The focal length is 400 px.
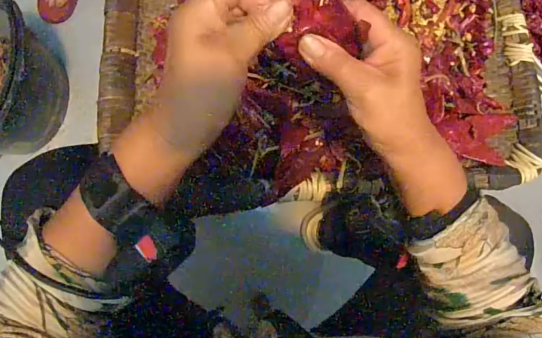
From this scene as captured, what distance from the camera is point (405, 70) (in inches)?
9.96

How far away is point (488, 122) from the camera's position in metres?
0.48

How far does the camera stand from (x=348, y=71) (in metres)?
0.26

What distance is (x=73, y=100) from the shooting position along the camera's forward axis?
74.8 cm

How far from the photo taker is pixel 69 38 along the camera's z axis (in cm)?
73.1

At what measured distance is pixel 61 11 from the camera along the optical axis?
28.07 inches

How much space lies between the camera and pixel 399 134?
267mm

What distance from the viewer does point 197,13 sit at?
0.778 feet
